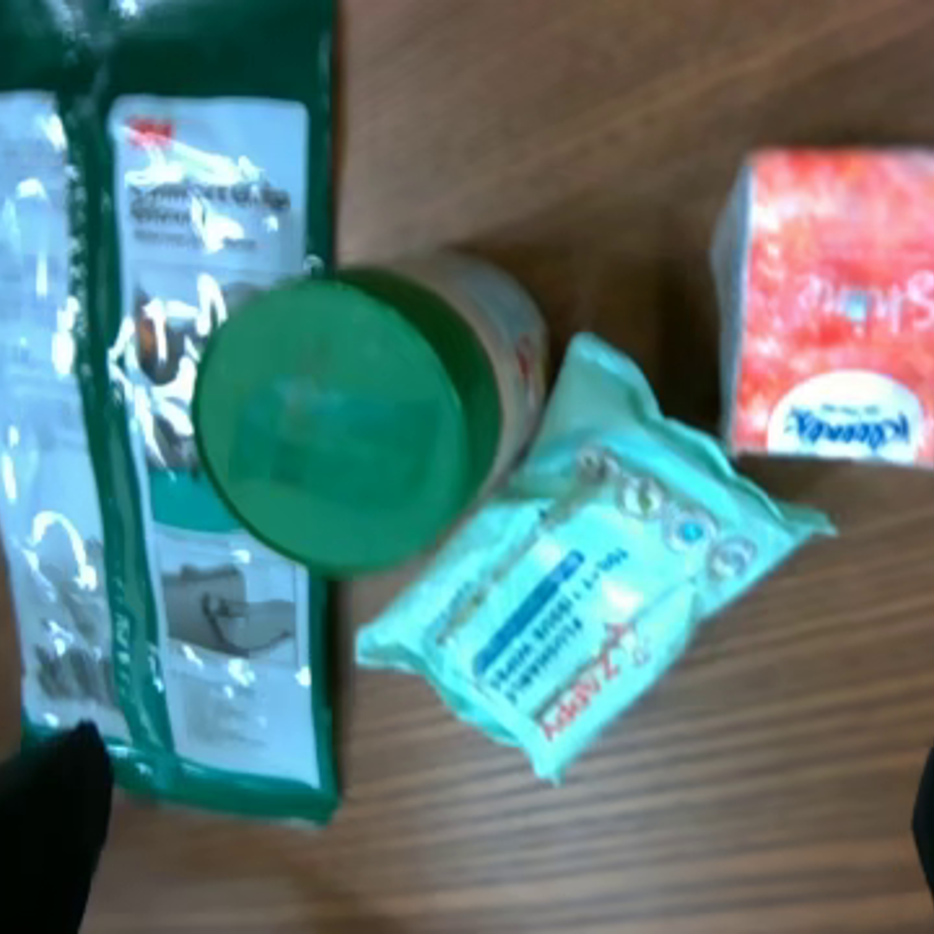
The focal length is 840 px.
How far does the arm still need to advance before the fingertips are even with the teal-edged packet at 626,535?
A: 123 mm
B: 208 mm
A: 123 mm

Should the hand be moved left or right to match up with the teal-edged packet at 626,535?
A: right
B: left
A: right

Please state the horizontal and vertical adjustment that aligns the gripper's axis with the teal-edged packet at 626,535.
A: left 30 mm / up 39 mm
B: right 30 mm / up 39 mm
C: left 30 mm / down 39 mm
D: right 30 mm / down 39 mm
D: right 30 mm / down 39 mm

